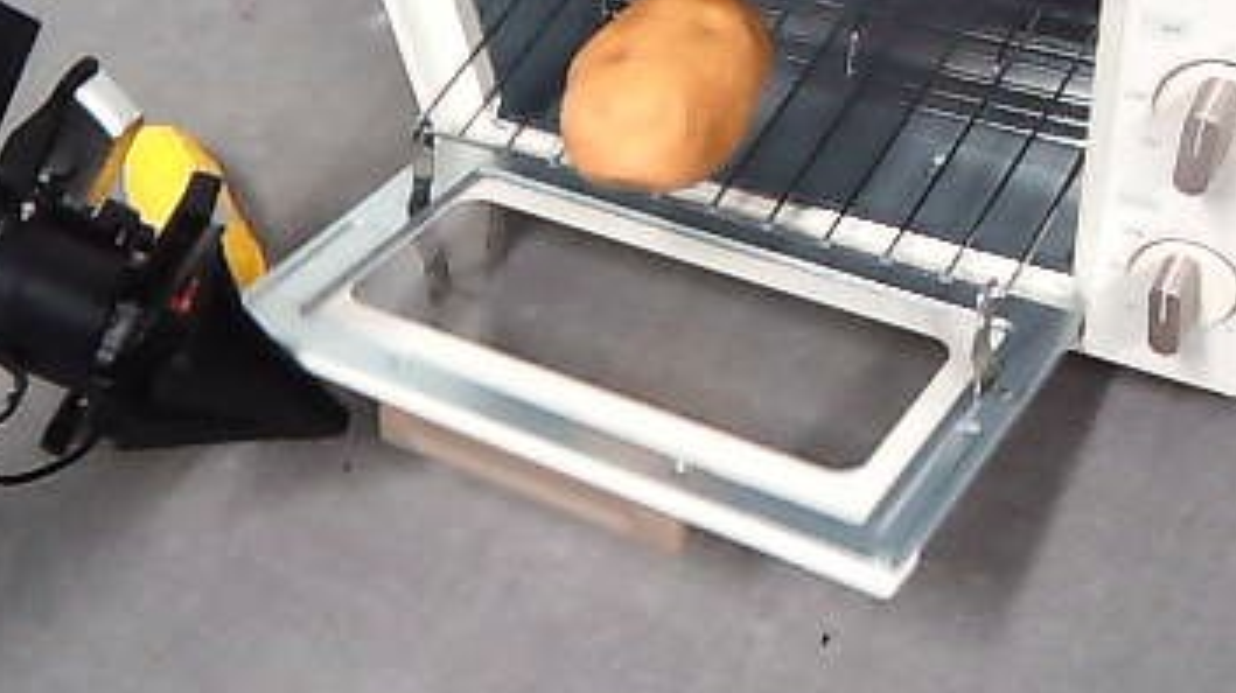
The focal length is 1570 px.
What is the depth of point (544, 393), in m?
0.587
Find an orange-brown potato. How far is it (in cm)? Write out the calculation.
Location: (663, 92)
Edges: (569, 67), (758, 101)
Size in pixels = √((758 − 569)² + (101 − 67)²) = 192 px
Real size ≈ 7.1 cm
Distance = focal length × real size ÷ size in pixels = 1570 × 7.1 ÷ 192 = 58.1 cm
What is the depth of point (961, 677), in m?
0.558
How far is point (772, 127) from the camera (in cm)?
62.1
